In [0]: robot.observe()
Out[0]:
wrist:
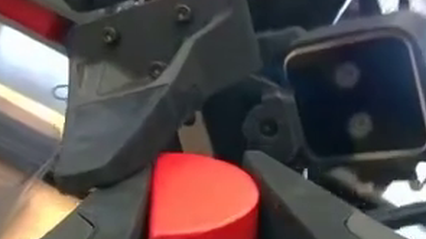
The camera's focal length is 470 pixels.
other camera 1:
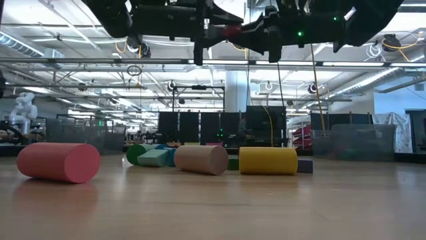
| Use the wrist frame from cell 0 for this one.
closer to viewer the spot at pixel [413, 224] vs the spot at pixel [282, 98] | The spot at pixel [282, 98] |
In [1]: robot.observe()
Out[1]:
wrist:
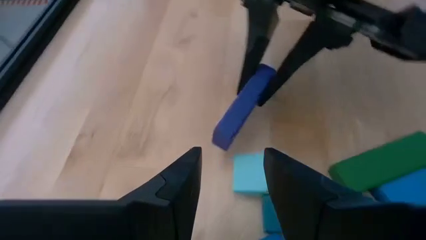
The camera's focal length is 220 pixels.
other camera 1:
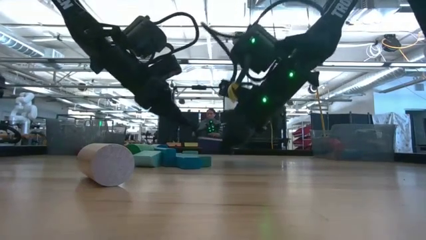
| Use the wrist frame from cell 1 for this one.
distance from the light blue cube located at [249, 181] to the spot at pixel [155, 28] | 0.234 m |
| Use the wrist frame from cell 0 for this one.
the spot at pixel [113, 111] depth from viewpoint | 0.112 m |
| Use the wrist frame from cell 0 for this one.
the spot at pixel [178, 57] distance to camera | 0.123 m |
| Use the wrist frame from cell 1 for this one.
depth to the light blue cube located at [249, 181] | 0.155 m |
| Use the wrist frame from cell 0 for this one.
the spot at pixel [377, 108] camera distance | 0.173 m |
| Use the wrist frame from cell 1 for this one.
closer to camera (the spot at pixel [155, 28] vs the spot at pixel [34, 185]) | The spot at pixel [34, 185] |
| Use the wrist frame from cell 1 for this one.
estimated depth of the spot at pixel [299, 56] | 0.153 m |
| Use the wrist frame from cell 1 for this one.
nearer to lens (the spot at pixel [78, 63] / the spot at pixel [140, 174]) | The spot at pixel [140, 174] |
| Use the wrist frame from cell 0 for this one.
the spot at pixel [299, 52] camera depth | 0.177 m |
